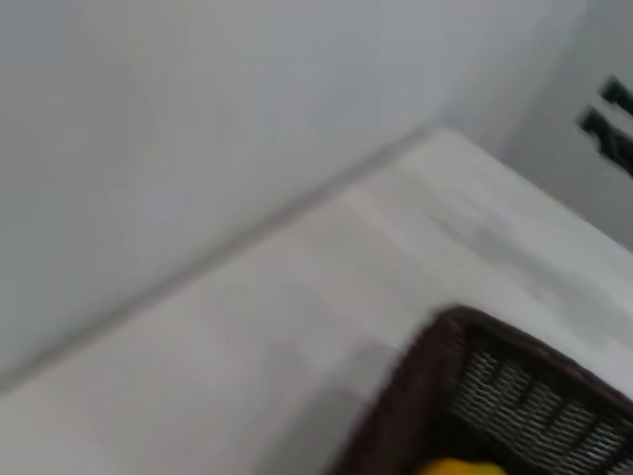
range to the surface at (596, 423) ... 44 centimeters
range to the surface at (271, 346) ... 53 centimeters
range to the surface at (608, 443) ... 45 centimeters
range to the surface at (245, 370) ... 51 centimeters
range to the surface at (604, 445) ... 45 centimeters
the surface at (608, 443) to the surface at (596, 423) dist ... 2 centimeters
